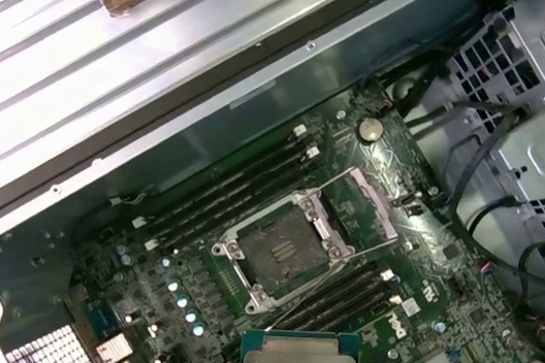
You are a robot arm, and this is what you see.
What is the Euclidean distance between the cpu socket @ (288, 246) and the motherboard @ (318, 230) in millimetres? Answer: approx 28 mm
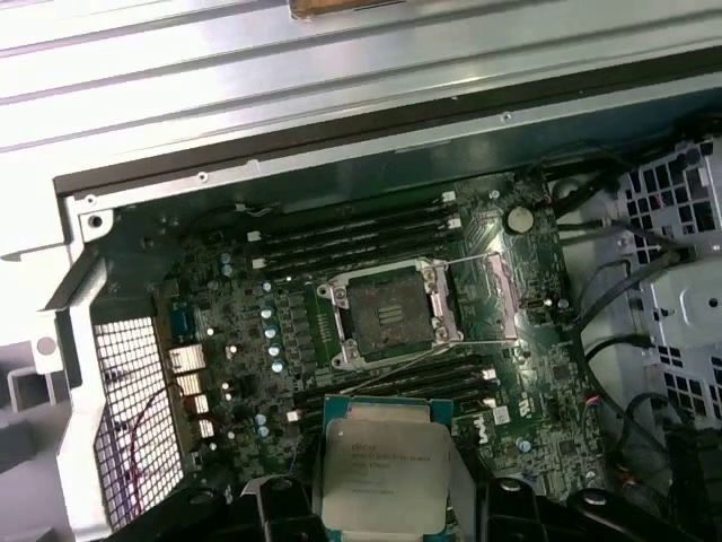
What is the Euclidean distance between the motherboard @ (426, 293) and the cpu socket @ (392, 313) in millimetres? Answer: approx 31 mm
